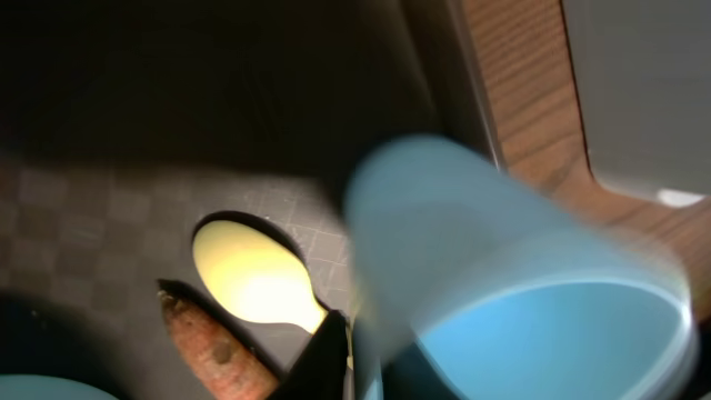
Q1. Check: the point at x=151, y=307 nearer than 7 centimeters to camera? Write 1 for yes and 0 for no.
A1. 0

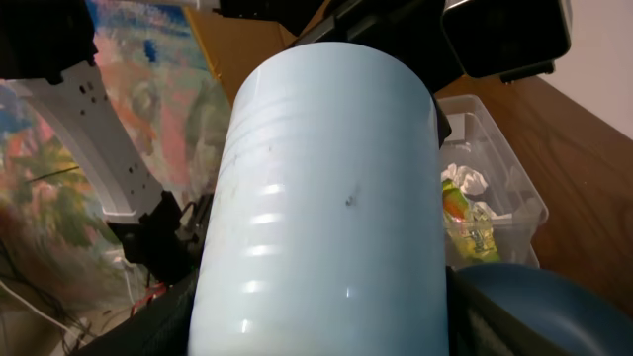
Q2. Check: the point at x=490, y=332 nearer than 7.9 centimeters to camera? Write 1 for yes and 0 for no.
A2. 1

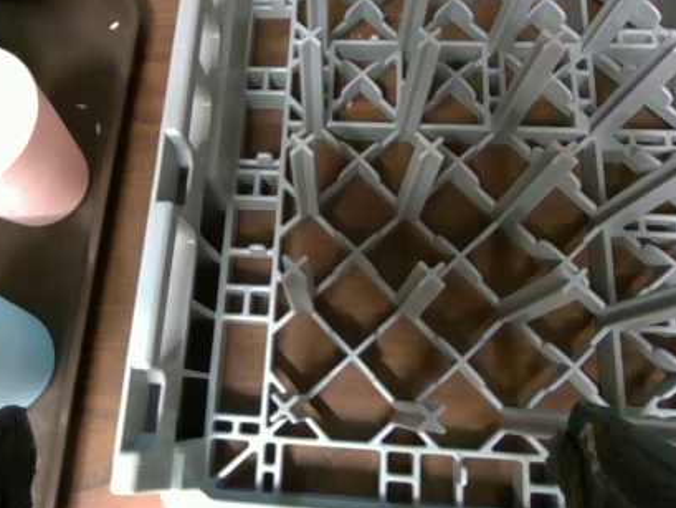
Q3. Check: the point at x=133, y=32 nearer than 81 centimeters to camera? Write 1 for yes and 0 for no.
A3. 1

